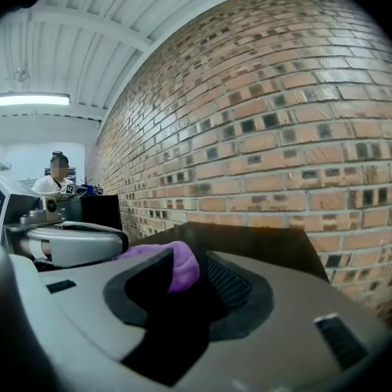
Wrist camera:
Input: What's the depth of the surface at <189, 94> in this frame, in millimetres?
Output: 428 mm
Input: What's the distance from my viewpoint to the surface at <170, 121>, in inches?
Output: 20.2 in
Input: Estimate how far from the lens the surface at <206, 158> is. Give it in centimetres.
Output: 42.3 cm
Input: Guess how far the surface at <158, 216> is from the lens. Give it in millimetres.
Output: 643 mm
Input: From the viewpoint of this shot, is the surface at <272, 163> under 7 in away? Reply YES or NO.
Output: NO
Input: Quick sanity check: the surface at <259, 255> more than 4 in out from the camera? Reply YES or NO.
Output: YES
